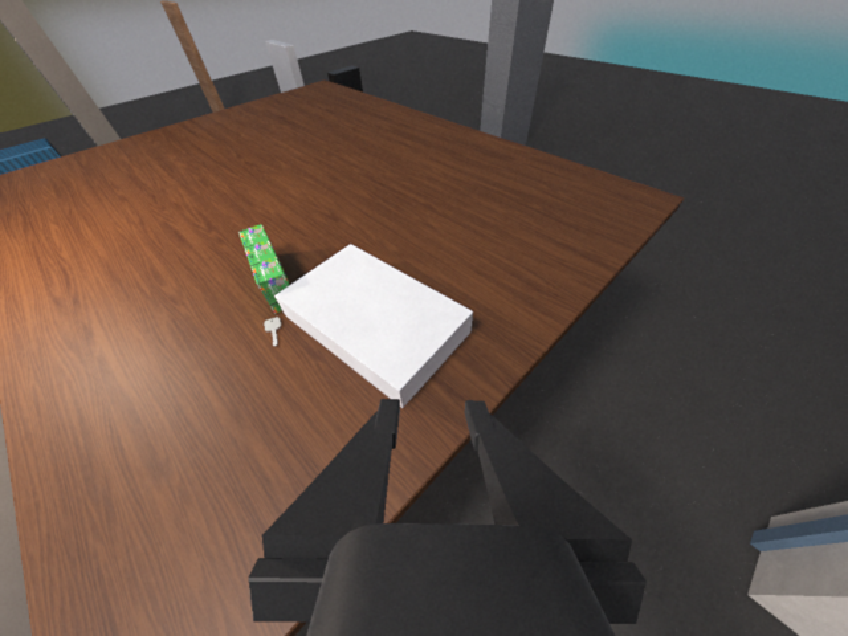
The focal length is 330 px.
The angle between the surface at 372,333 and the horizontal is 0 degrees.
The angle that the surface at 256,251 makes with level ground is 0 degrees.
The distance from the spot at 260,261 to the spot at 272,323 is 10.0 cm.
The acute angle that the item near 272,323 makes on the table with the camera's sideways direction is 68 degrees.
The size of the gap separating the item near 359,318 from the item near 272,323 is 1.1 cm.
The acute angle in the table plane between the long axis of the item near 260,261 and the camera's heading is 27 degrees.
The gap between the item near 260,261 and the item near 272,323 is 1.2 cm.
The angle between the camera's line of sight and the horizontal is 50 degrees.
